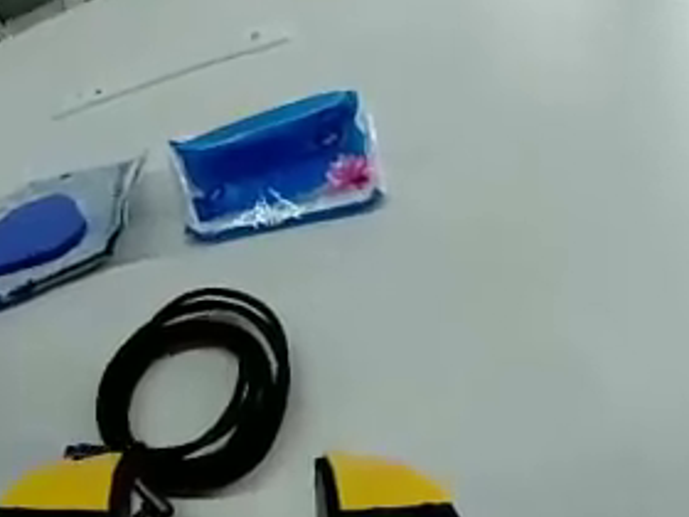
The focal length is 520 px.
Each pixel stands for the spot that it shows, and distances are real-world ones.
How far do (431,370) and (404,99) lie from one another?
23.7 cm

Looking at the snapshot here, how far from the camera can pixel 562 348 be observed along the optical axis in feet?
0.758

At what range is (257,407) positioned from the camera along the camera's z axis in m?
0.228

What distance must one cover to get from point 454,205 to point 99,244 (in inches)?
9.23

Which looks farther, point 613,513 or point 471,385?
point 471,385

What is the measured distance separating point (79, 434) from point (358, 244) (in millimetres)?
188

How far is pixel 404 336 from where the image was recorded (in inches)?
9.96

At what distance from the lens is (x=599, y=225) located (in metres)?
0.275

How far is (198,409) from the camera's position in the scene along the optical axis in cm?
24.3

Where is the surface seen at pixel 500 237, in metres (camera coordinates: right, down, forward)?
(0.088, -0.011, 0.284)

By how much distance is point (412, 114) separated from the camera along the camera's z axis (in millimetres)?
383

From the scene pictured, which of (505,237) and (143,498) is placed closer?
(143,498)

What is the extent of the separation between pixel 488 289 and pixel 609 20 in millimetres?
361

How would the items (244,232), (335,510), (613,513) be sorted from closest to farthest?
(335,510) → (613,513) → (244,232)

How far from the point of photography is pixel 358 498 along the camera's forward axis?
0.094 meters

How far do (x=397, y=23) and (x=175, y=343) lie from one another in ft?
1.310

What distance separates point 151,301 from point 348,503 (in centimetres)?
23.9

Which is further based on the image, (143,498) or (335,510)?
(143,498)

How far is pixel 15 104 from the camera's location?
0.609m

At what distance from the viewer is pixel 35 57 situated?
75.4 centimetres

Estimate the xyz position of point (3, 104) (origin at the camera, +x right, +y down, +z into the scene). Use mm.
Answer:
(-495, -232, 627)

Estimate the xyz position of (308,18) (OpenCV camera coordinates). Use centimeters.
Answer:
(-3.1, -27.6, 55.9)

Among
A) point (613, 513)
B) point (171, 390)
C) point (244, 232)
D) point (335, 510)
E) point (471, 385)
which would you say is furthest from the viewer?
point (244, 232)
